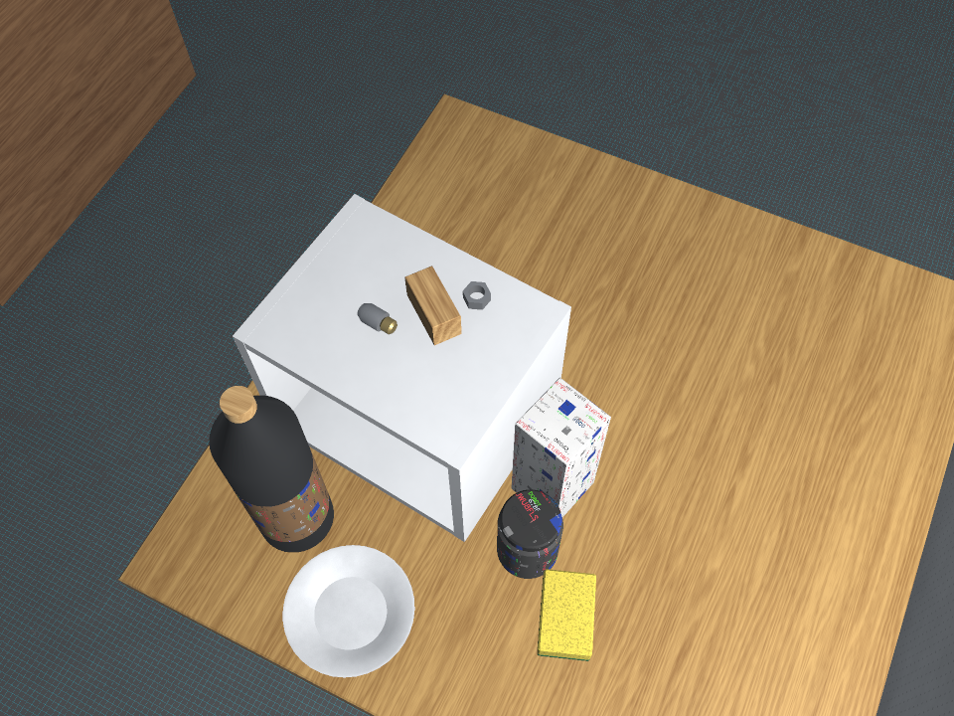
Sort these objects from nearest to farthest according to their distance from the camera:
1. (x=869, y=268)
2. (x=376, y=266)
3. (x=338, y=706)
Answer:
(x=376, y=266), (x=869, y=268), (x=338, y=706)

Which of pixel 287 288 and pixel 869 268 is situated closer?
pixel 287 288

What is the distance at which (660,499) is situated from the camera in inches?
45.38

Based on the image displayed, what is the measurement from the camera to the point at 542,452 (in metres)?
1.00

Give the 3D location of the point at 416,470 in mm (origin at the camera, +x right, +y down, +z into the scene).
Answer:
(-71, 134, 1158)

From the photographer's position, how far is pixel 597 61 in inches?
91.05

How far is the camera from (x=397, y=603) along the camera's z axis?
108.7 cm

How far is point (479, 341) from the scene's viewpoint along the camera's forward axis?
1.00 metres

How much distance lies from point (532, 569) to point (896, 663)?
1.309 feet

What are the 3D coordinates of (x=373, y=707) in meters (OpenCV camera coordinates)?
(-0.111, 0.373, 1.045)

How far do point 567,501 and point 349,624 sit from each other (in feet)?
0.92

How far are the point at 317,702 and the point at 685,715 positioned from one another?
79.2cm

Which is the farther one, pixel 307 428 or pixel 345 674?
pixel 307 428

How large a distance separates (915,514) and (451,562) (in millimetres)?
544

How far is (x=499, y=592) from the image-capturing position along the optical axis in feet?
3.62

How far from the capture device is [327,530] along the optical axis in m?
1.13

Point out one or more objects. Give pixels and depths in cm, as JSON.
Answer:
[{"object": "plate", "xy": [348, 611], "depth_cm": 109.0}, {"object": "box", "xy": [558, 446], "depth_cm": 98.3}]

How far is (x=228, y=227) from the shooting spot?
6.873 ft
